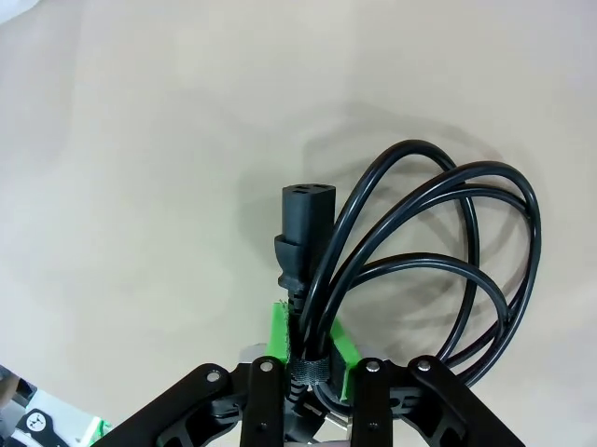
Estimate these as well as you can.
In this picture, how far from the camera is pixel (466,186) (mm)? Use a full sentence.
The picture puts pixel (466,186) at a depth of 131mm.
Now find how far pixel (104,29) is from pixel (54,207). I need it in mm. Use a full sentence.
The segment joining pixel (54,207) and pixel (104,29) has a length of 113mm.
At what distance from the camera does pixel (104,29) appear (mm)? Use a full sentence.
In camera coordinates, pixel (104,29) has a depth of 130mm.
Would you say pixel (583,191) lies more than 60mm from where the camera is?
Yes
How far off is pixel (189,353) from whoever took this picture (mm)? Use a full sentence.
The estimated depth of pixel (189,353) from the camera is 208mm.
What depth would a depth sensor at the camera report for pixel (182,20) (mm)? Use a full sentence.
From where the picture was taken, pixel (182,20) is about 127mm away.
